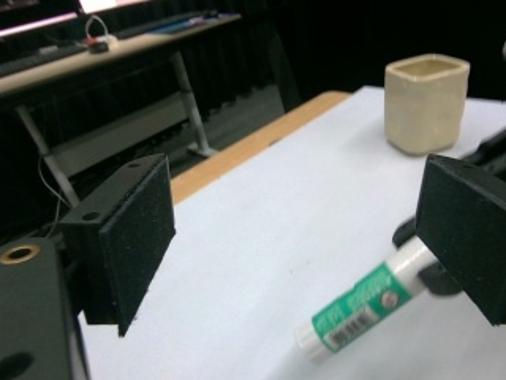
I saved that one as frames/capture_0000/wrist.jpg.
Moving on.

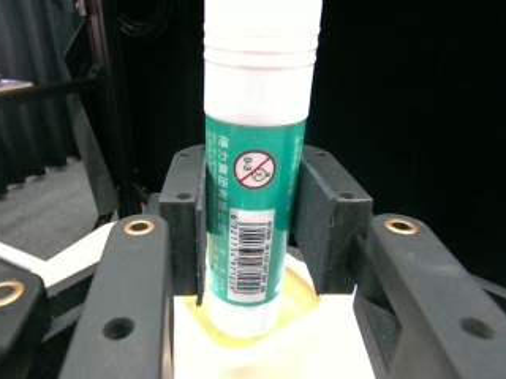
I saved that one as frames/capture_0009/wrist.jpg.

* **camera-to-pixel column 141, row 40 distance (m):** 1.202
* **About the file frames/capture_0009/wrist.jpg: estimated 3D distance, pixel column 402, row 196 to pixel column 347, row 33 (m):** 0.465
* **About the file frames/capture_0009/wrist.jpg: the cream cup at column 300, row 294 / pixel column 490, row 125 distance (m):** 0.854
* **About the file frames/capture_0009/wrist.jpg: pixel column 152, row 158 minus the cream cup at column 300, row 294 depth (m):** 1.216
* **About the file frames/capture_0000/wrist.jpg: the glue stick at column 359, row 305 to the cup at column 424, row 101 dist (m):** 0.311
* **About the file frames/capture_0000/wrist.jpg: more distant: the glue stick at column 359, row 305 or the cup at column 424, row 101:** cup
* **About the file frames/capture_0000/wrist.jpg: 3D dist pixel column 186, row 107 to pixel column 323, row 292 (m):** 1.835
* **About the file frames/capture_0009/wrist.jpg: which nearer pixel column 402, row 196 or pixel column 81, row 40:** pixel column 402, row 196
